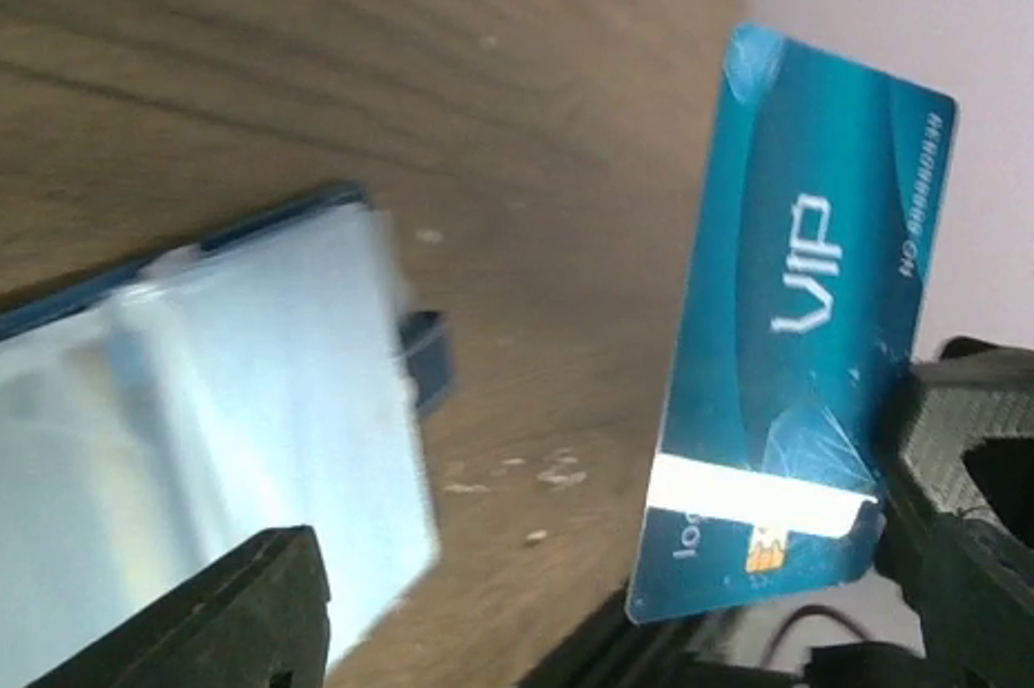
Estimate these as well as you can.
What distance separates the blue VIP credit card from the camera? About 5.0 in
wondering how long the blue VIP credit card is About 3.3 in
